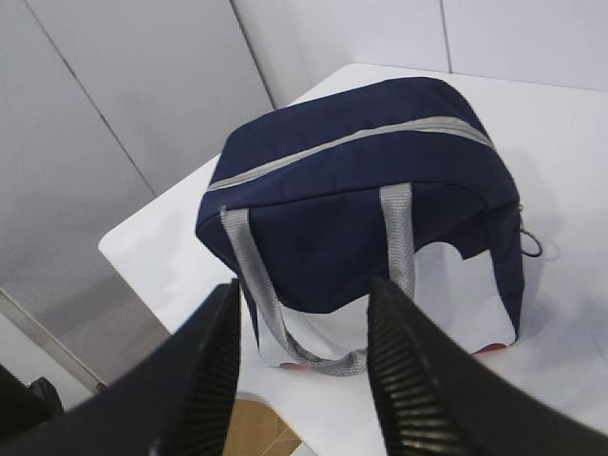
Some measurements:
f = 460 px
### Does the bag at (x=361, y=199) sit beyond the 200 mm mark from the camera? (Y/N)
Y.

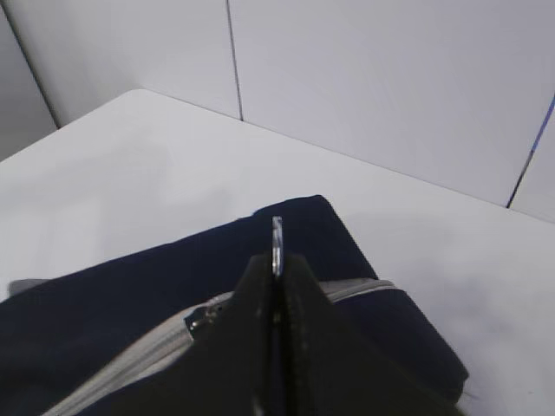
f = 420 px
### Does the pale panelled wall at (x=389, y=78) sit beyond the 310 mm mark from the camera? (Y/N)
Y.

